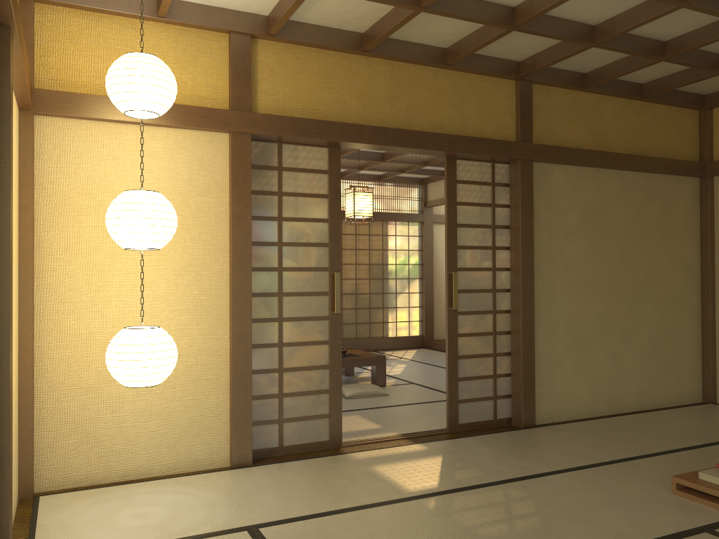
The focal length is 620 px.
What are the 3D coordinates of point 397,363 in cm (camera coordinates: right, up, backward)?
(54, -136, -896)

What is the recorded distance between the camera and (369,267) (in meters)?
10.6

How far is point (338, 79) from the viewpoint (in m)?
4.53

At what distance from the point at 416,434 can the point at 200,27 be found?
133 inches

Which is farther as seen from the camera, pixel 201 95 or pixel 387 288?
pixel 387 288

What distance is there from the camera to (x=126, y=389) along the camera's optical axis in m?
3.88

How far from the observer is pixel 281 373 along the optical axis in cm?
444

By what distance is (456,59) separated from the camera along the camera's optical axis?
15.5ft

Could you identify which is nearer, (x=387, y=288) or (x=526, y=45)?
(x=526, y=45)

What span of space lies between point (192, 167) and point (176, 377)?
4.50 ft

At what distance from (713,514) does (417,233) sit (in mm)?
8021

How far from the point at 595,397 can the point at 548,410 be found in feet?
1.79

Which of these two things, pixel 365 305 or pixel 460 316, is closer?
pixel 460 316

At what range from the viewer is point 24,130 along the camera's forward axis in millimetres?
3571

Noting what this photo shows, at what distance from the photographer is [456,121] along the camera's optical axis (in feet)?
16.3

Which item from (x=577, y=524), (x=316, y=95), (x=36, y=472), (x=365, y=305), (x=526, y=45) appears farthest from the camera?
(x=365, y=305)

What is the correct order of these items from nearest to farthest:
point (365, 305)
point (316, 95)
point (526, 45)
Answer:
1. point (316, 95)
2. point (526, 45)
3. point (365, 305)

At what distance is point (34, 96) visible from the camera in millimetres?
3624

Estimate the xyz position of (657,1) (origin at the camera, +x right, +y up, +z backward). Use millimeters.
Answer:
(1895, 1703, -3958)

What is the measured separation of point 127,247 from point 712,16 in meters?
4.12

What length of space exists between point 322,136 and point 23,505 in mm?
2919

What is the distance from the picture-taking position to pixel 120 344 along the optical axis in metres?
3.14

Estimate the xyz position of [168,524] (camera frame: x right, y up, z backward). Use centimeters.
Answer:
(-97, -129, -315)
